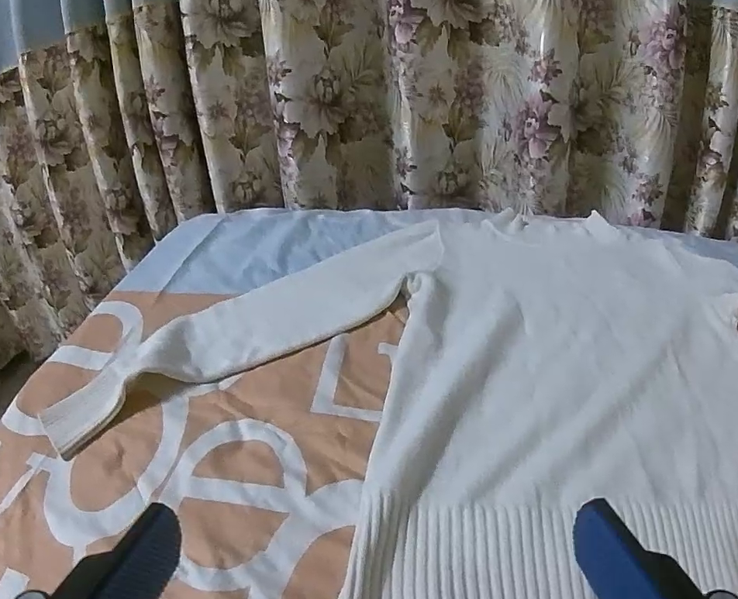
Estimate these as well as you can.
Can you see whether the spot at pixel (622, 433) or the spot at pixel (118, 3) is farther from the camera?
the spot at pixel (118, 3)

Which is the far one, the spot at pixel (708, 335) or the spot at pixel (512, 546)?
the spot at pixel (708, 335)

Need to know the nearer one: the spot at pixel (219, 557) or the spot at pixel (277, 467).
the spot at pixel (219, 557)

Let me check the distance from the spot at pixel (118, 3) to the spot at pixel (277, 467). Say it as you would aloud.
thirty-five inches

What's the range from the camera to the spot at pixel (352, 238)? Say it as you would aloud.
twenty-five inches

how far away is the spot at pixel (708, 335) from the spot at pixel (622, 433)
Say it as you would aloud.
eight inches

